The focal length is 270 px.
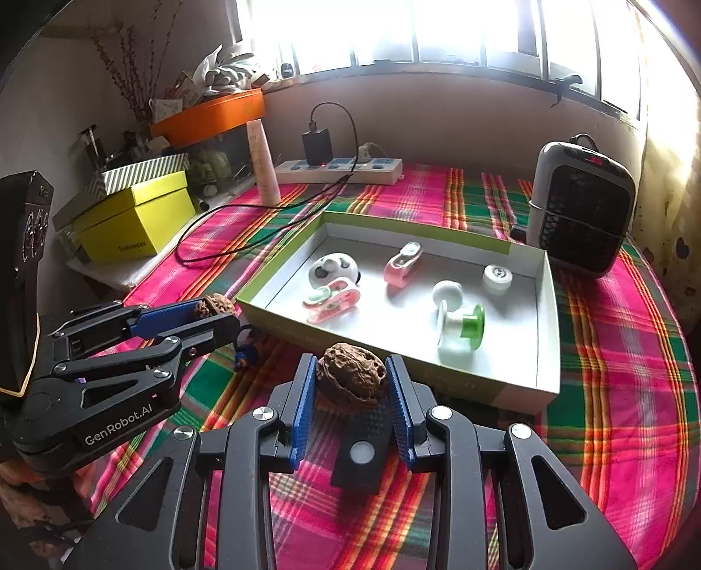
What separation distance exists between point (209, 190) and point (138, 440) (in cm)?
53.1

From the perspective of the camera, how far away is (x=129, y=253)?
1.214 ft

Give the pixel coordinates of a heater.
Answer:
(582, 206)

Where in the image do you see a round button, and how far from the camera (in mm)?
(361,452), 126 mm

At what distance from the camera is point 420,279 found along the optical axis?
24.2 centimetres

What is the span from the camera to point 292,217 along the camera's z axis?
0.370 meters

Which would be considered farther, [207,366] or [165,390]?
[207,366]

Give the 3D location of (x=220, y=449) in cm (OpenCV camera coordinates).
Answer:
(-3.9, 4.7, 6.5)

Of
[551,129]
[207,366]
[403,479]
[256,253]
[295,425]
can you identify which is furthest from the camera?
[551,129]

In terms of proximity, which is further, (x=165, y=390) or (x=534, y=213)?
(x=534, y=213)

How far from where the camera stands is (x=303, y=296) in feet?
0.809

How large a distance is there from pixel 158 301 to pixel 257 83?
1.719 feet

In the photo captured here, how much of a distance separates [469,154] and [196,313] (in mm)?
556

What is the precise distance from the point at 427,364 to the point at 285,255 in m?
0.167

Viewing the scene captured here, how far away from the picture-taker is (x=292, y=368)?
0.637 feet

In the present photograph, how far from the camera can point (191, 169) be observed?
50.2 centimetres

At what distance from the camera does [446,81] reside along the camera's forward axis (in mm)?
384

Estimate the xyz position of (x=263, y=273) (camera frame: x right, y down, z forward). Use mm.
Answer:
(-75, -18, 228)

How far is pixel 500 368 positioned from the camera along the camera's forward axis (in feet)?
0.552
